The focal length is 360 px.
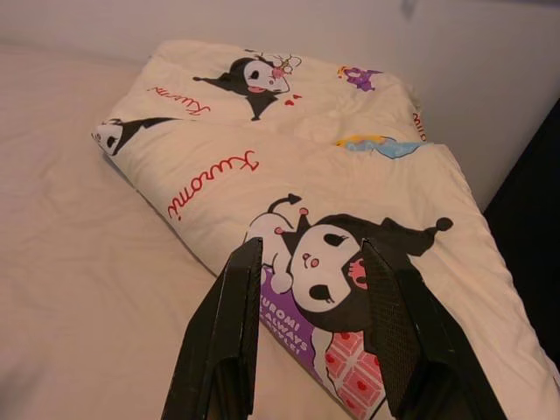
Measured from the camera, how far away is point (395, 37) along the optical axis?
83.6 cm

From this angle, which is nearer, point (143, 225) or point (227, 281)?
point (227, 281)

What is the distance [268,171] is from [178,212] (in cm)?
13.0

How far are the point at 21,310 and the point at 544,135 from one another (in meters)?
1.131

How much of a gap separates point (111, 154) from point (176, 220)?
0.584 ft

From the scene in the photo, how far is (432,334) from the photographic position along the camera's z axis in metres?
0.071

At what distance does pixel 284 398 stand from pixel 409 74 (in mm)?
808

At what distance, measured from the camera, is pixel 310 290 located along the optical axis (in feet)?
1.168

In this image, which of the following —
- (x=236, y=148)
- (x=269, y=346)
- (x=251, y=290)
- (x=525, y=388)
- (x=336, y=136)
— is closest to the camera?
(x=251, y=290)

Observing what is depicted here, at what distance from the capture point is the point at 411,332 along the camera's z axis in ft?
0.241

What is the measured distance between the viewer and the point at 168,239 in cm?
49.8

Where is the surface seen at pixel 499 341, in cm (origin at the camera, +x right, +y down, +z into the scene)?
(19.6, 12.0, 31.5)

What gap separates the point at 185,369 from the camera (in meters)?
0.065

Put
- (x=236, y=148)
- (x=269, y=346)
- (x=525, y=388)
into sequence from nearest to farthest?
1. (x=525, y=388)
2. (x=269, y=346)
3. (x=236, y=148)

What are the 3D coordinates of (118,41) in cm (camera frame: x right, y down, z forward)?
(-38.8, -39.8, 85.3)

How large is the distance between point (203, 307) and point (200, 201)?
0.383 m

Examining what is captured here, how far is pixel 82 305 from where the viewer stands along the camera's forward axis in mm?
408

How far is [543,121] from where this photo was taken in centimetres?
92.6

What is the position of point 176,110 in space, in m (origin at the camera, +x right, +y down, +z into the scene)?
(-0.193, -0.179, 0.663)

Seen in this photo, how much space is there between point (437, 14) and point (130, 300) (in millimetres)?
862

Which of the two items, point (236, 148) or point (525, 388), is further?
point (236, 148)

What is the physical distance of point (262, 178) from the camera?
0.461 metres

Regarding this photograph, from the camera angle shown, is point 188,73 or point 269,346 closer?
point 269,346
